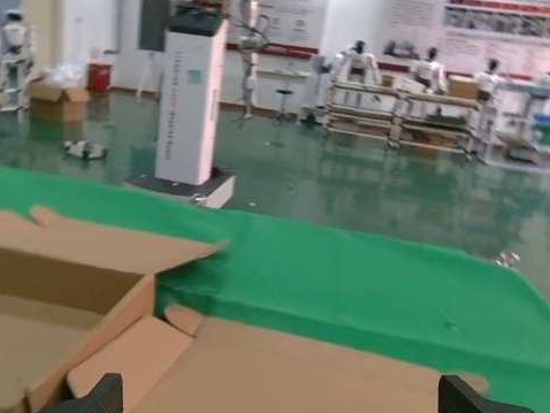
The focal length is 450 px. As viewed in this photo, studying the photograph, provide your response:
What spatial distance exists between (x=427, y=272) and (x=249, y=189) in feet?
9.706

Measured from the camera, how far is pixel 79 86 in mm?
5256

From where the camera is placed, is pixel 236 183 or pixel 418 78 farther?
pixel 418 78

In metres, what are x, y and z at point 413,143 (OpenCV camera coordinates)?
(1.763, -0.811, 5.858)

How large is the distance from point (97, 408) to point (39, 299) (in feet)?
1.317

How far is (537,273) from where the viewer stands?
9.032 feet

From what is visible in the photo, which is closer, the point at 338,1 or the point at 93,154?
the point at 93,154

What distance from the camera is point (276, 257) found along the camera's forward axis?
2.135 feet

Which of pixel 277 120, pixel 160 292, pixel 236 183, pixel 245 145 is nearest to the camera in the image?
pixel 160 292

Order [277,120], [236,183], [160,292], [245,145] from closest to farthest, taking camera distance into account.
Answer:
[160,292]
[236,183]
[245,145]
[277,120]

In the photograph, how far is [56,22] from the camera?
6.033m

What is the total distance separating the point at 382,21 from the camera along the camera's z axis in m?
6.102

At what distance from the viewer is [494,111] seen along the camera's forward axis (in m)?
5.482

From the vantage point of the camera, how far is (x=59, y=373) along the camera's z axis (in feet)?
0.957

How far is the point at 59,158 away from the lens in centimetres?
372.7

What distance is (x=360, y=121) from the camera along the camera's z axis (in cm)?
607.8

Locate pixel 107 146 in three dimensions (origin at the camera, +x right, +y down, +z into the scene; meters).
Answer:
(-1.602, -0.574, 4.211)

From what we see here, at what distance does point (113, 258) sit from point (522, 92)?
6.101 meters

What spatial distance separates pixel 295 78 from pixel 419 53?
5.541ft

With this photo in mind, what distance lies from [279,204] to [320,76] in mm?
3414

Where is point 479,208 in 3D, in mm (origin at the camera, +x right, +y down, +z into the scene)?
(1690, 17, 3840)

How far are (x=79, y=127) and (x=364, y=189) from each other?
3.138m

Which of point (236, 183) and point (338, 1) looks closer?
point (236, 183)
